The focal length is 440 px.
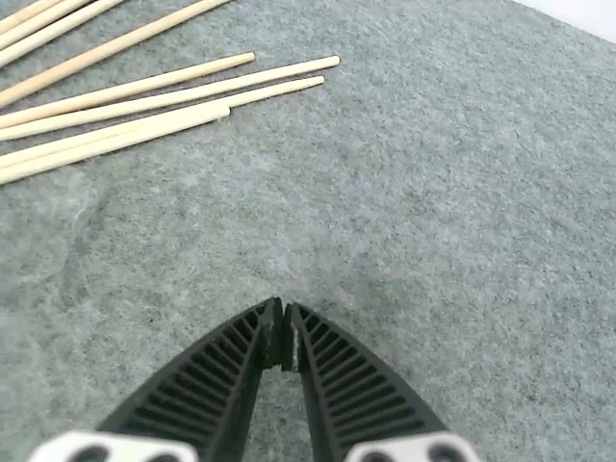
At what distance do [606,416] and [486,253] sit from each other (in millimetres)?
93

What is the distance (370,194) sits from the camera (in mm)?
224

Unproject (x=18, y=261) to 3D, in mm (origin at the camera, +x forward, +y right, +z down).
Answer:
(166, -107, 12)

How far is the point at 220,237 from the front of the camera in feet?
0.628

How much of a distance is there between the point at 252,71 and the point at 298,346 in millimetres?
174

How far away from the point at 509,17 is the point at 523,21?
0.042ft

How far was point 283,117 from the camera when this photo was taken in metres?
0.232

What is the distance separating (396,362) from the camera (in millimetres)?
188

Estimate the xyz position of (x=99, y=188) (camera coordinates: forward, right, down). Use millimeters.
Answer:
(187, -87, -18)

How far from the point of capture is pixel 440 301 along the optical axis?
0.207 metres

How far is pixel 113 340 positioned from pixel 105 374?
0.012 m

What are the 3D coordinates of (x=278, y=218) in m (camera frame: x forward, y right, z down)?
(0.203, -0.011, -0.005)

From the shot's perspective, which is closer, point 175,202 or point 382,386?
point 382,386

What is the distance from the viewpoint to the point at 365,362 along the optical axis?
10.5 cm

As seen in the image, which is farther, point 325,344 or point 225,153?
point 225,153

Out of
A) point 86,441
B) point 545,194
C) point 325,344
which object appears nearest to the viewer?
point 86,441

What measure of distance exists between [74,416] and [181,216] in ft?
0.279

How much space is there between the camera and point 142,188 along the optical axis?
0.631ft

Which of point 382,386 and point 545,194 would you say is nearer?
point 382,386

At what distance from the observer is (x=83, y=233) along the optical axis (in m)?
0.177

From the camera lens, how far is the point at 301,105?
0.239m

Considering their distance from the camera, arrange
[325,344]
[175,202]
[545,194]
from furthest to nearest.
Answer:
[545,194], [175,202], [325,344]

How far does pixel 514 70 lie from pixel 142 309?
29.5 centimetres
